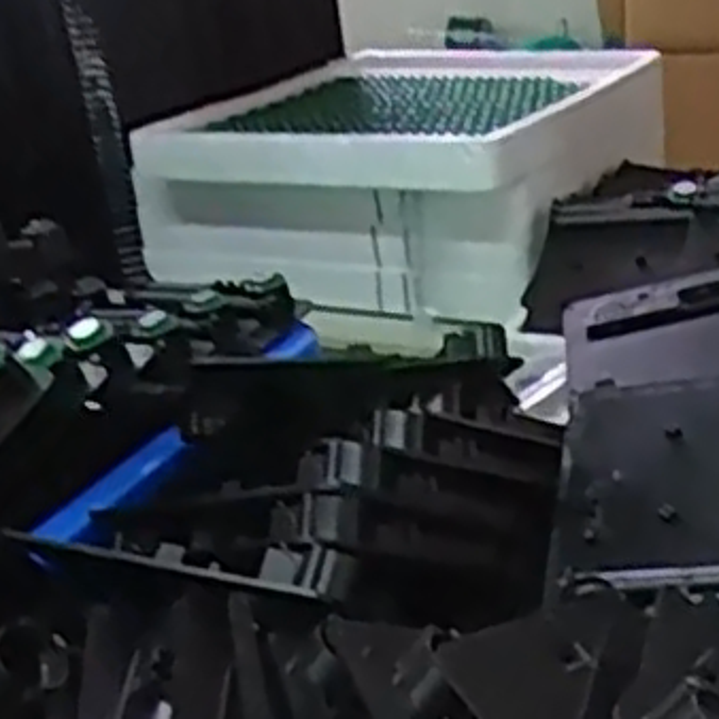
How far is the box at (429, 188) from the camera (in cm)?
96.6
